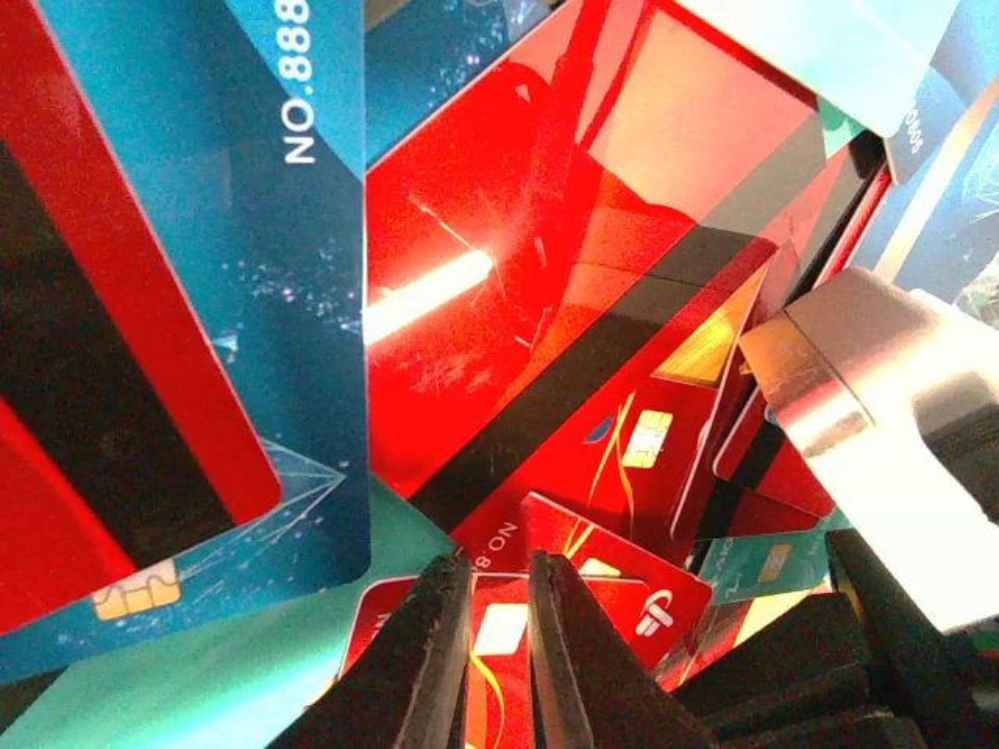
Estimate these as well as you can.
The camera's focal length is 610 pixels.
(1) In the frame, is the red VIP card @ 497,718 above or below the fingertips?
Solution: Below
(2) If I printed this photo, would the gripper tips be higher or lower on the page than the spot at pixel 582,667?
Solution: Higher
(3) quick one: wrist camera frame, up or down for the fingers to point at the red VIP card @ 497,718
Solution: Down
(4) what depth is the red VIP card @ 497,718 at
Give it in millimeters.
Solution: Approx. 116 mm
